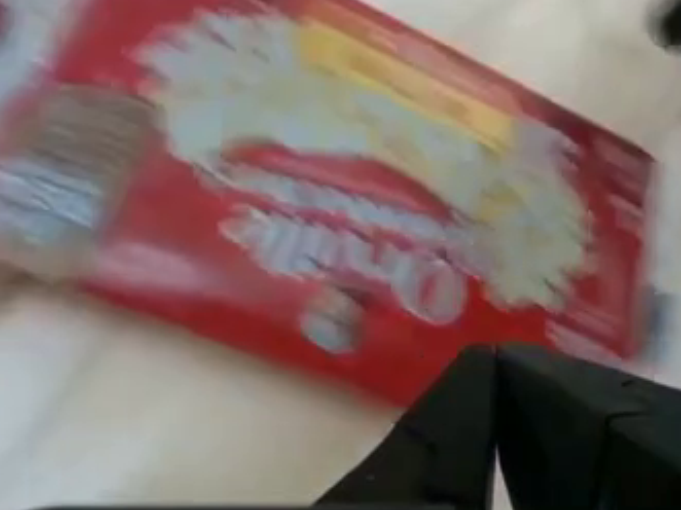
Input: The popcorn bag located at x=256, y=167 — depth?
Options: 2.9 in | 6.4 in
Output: 6.4 in
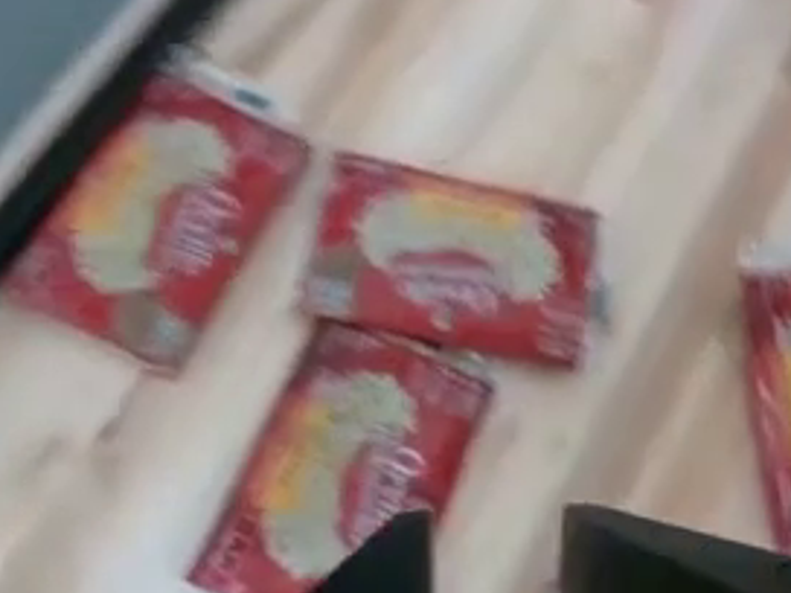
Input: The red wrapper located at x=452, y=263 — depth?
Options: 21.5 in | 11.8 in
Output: 21.5 in
